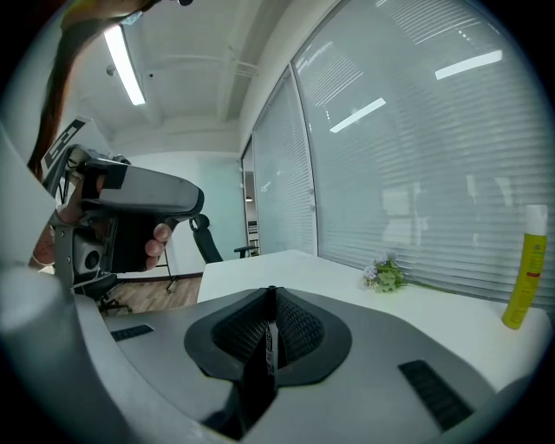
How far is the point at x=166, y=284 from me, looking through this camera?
171.4 centimetres.
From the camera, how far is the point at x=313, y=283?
41.8 centimetres.
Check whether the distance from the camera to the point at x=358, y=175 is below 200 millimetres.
No.
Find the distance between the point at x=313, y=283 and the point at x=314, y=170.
58.1 centimetres.
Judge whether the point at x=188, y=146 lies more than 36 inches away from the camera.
Yes.
